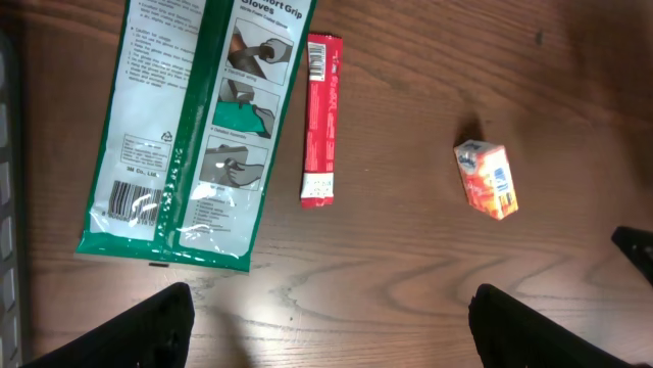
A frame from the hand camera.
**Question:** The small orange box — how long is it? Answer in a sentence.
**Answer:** End to end, the small orange box spans about 0.083 m.

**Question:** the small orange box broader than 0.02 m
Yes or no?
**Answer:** Yes

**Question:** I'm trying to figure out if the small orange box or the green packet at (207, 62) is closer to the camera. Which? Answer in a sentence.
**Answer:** Of the two, the small orange box and the green packet at (207, 62), the one nearest the camera is the green packet.

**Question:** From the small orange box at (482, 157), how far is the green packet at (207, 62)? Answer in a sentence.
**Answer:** The real-world distance between the small orange box at (482, 157) and the green packet at (207, 62) is approximately 0.263 m.

